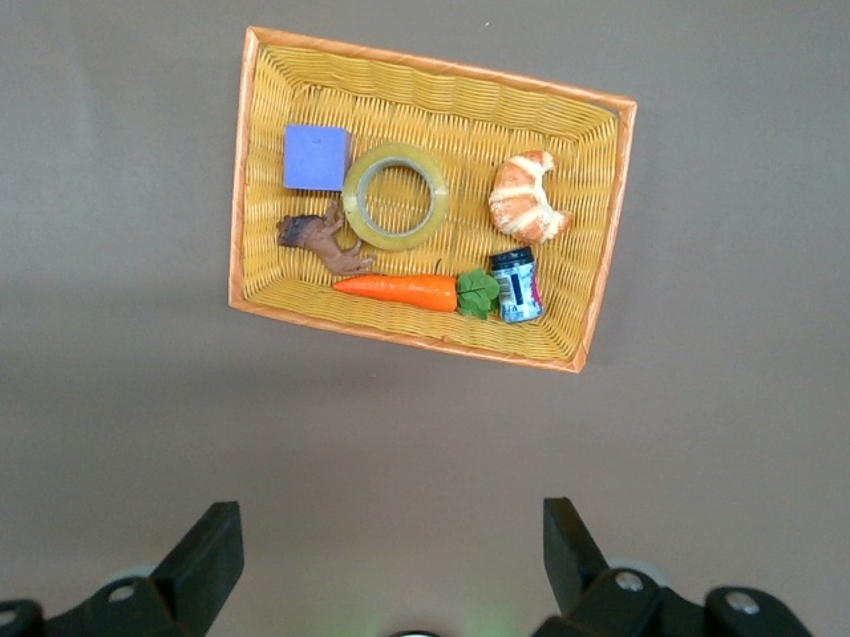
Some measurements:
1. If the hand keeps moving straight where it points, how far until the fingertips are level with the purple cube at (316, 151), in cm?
The purple cube at (316, 151): 37.3 cm.
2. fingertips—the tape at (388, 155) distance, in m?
Close to 0.446 m.
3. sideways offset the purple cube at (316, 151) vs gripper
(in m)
Maybe 0.097 m left.
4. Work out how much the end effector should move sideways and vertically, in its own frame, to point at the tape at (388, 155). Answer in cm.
Go 2.7 cm left and 18.8 cm up.
